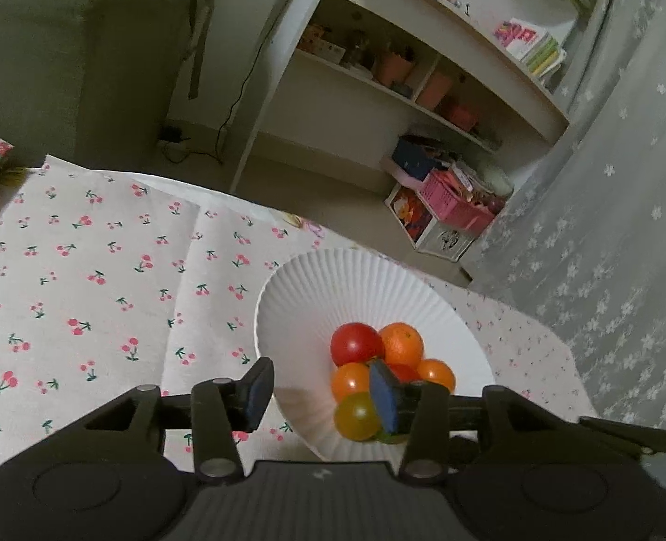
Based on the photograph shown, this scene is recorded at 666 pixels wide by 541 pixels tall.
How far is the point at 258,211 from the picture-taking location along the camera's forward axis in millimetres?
360

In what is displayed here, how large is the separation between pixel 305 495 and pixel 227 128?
1126 millimetres

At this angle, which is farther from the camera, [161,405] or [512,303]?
[512,303]

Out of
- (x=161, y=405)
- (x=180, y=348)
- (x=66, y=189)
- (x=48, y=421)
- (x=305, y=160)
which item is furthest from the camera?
(x=305, y=160)

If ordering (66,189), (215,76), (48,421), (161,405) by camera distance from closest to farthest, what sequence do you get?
(161,405)
(48,421)
(66,189)
(215,76)

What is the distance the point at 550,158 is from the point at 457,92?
0.458m

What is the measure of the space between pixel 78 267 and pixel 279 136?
43.52 inches

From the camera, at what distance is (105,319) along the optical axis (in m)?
0.196

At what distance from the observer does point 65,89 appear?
0.697ft

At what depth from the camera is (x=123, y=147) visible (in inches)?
17.29

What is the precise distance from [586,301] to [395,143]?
3.091 ft

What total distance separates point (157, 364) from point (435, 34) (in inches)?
34.51

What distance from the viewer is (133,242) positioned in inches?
9.93

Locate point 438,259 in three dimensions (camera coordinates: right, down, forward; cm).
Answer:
(40.7, -4.5, 129.5)

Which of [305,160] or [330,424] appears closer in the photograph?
[330,424]

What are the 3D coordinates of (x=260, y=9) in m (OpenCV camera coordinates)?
(-0.210, -0.801, 0.819)

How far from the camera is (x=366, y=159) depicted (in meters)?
1.375

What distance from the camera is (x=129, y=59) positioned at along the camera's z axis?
0.303 m

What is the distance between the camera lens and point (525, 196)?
1023mm

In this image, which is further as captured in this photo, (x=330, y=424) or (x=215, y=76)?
(x=215, y=76)

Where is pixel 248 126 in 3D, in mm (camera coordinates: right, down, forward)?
(-209, -364, 805)

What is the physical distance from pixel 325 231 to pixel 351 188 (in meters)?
1.037

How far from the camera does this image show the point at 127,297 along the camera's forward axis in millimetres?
217
